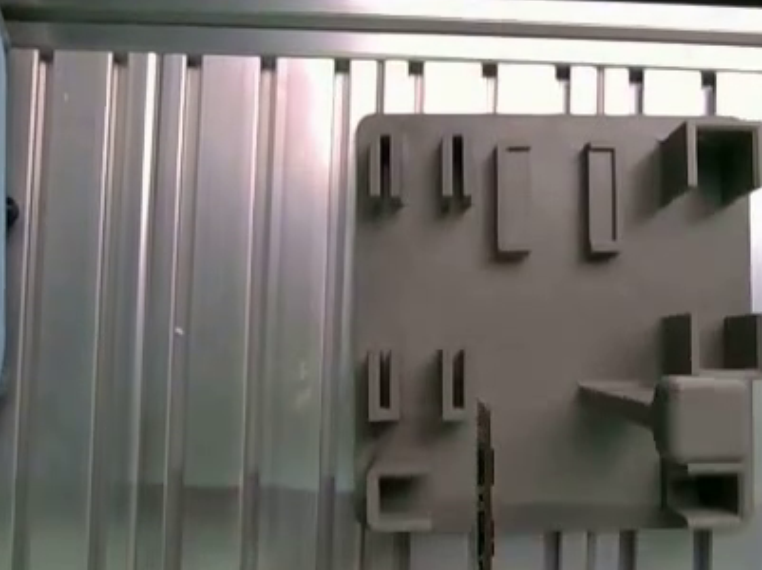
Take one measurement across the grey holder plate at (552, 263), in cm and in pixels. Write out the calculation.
Actual size ≈ 21.5 cm
Edge pixels: (559, 118), (559, 529)
Size in the image = 529 - 118 = 411 px
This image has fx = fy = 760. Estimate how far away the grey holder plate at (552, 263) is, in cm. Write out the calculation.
Distance = focal length · actual size / size in the image = 760 · 21.5 / 411 = 39.8 cm
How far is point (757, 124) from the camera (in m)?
0.36
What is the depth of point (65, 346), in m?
0.39
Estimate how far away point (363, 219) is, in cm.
39.4
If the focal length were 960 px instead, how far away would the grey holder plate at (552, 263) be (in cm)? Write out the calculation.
Distance = focal length · actual size / size in the image = 960 · 21.5 / 411 = 50.2 cm
